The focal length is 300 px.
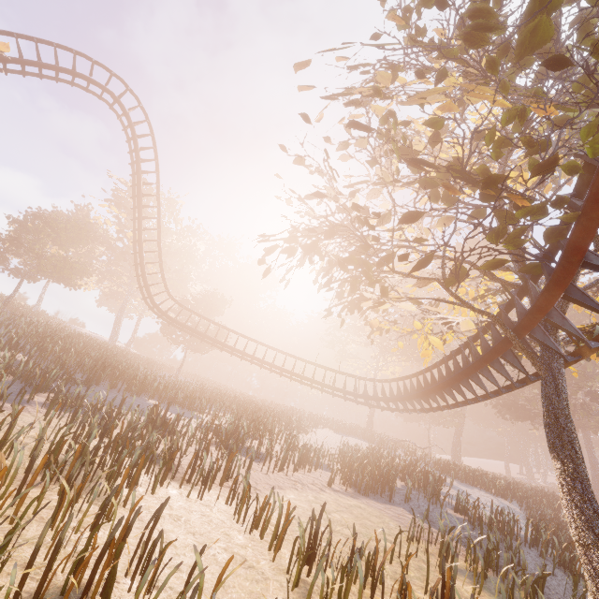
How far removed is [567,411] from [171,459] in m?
9.65

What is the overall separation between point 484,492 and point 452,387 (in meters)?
18.4

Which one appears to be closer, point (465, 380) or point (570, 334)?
point (570, 334)

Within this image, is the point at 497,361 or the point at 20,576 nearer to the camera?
the point at 20,576

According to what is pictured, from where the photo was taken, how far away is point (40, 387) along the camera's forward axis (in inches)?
473

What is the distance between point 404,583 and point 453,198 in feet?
30.3

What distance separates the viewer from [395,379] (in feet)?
67.0

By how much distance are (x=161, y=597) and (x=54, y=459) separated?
3846 mm

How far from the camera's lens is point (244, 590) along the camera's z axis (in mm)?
5203

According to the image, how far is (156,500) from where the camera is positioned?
7.18 metres

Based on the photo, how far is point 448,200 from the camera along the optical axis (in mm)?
8938

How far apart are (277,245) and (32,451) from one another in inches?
329

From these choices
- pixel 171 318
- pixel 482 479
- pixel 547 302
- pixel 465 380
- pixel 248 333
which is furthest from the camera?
pixel 248 333

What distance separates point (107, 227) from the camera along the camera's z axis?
49344mm

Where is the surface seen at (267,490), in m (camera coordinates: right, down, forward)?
(-1.07, 6.33, 9.90)

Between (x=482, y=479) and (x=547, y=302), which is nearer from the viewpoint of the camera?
(x=547, y=302)

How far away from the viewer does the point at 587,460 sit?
62.4 meters

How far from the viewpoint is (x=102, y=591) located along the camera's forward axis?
418 centimetres

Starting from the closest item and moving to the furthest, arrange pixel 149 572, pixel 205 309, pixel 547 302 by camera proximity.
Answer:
pixel 149 572 → pixel 547 302 → pixel 205 309

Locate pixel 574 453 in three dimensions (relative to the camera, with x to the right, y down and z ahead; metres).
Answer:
(6.20, 3.48, 6.76)

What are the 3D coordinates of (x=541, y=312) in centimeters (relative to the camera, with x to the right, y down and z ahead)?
(571, 30, 707)

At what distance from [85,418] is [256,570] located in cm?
655

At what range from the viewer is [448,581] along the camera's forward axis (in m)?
5.73
